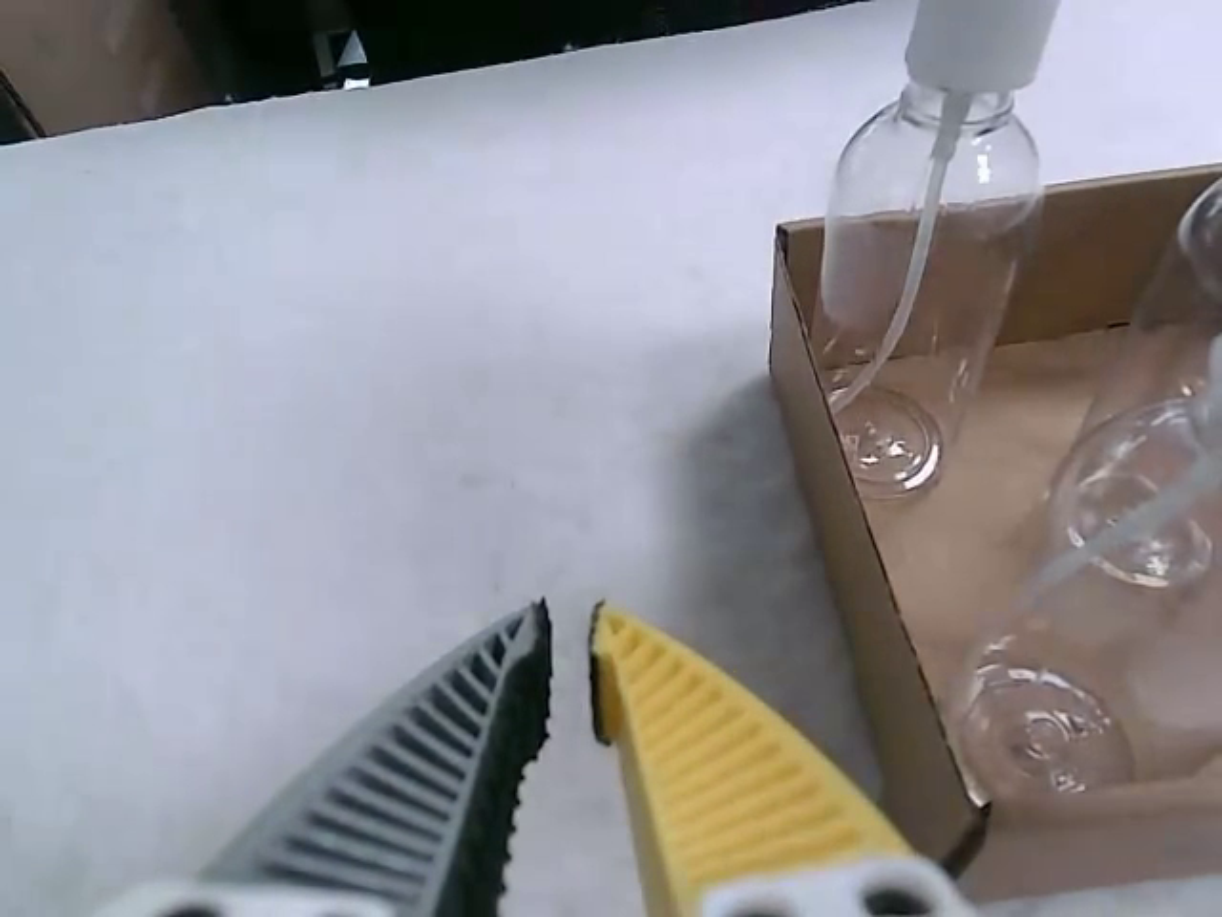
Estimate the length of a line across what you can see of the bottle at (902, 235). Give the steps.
Physical span ≈ 4.0 cm
Edge pixels: (827, 219), (1019, 262)
Apparent span = √((1019 − 827)² + (262 − 219)²) = 197 px
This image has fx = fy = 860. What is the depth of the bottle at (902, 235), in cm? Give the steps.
Distance from the camera = focal length × physical span / apparent span = 860 × 4.0 / 197 = 17.5 cm
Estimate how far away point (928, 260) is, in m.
0.175
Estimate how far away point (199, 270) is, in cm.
32.5
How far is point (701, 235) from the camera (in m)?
0.300
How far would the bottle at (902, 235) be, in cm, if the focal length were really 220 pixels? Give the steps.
Distance from the camera = focal length × physical span / apparent span = 220 × 4.0 / 197 = 4.5 cm
